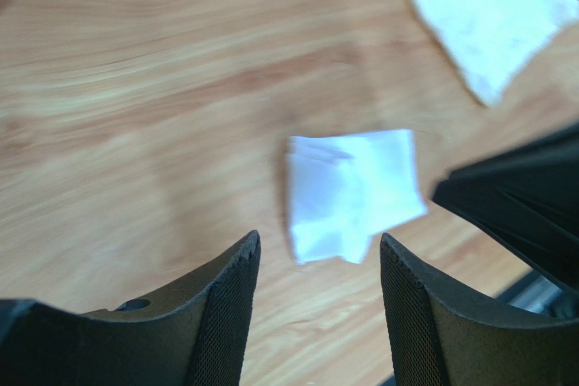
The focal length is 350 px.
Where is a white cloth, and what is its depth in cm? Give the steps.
Pixel: (353, 186)
Edge pixels: (351, 134), (360, 262)
Size in pixels = sqrt((360 - 351)^2 + (262 - 134)^2) = 128 px
True size: about 10.3 cm
Distance = focal length * true size / size in pixels = 350 * 10.3 / 128 = 28.2 cm
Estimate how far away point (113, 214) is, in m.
0.213
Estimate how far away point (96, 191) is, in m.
0.209
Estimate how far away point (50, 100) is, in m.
0.199
